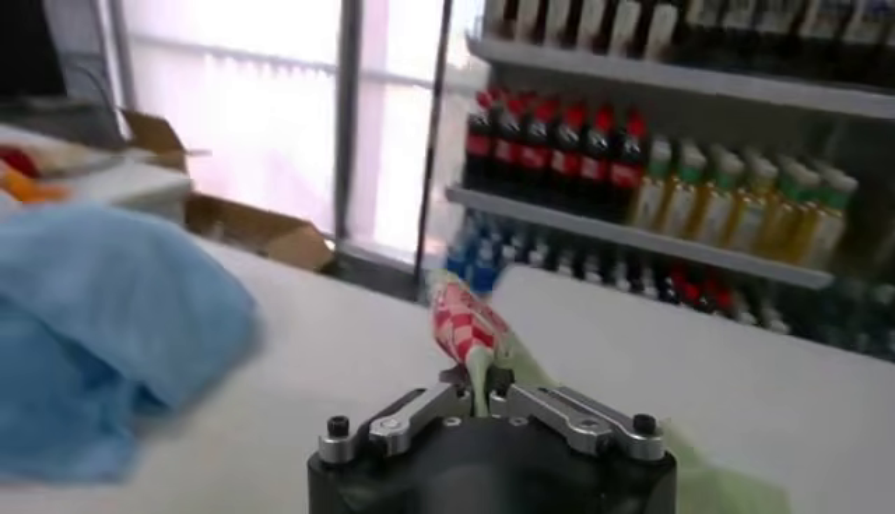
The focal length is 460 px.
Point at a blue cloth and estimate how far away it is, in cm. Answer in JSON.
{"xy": [97, 328], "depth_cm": 31.8}
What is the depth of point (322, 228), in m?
2.134
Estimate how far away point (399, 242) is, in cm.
205.5
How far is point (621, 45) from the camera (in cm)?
98.4
